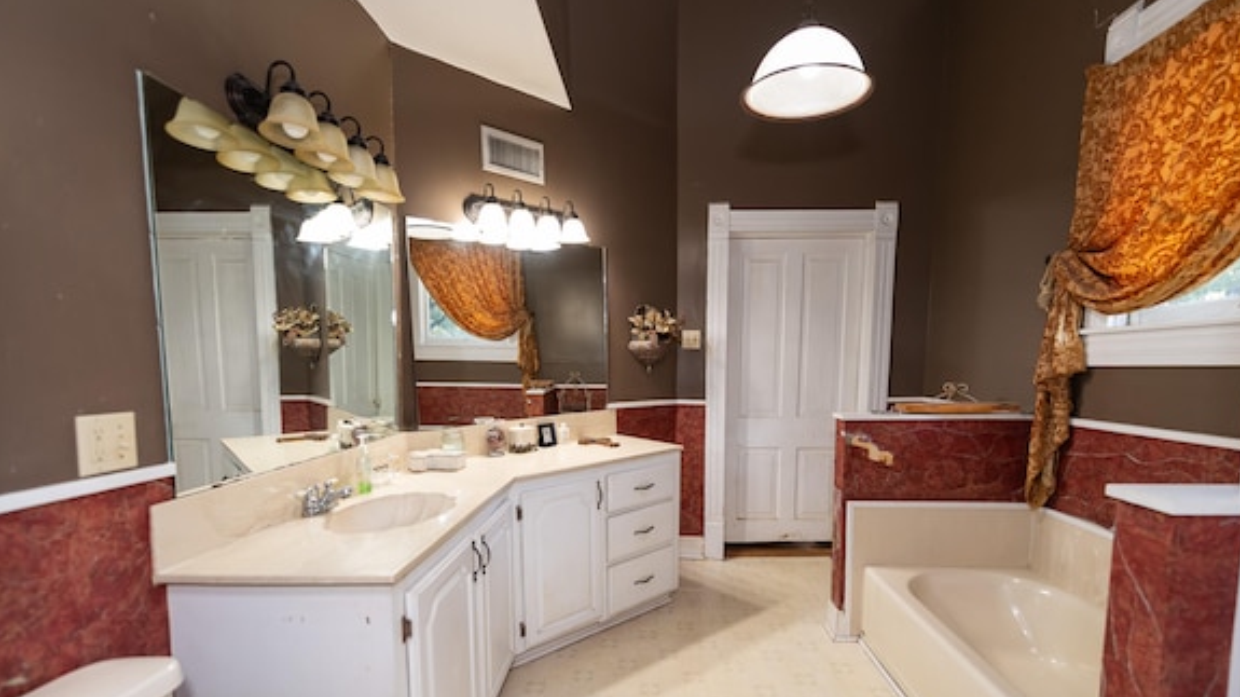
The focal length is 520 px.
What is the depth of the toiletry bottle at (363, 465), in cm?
188.2
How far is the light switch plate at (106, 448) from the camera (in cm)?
106.6
